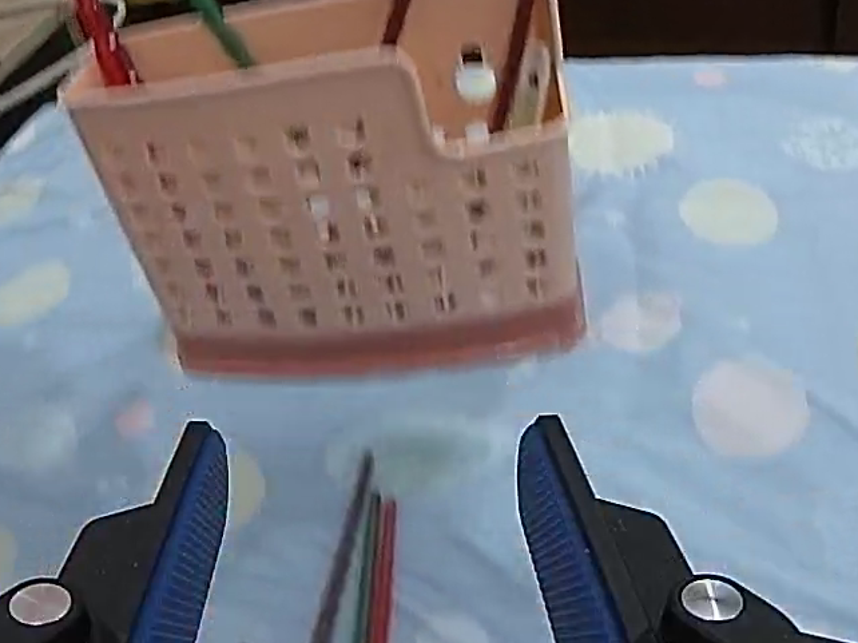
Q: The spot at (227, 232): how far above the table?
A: Its height is 7.8 cm.
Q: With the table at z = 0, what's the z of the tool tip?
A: The drop is 15.1 cm.
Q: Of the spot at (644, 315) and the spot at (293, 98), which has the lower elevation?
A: It's the spot at (644, 315).
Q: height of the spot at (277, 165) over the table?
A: Its height is 10.7 cm.
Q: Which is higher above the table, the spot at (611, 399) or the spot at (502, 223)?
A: It's the spot at (502, 223).
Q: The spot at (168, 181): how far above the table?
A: It's 10.1 cm up.
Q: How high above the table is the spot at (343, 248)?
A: It's 6.6 cm up.
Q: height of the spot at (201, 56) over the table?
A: Its height is 12.5 cm.
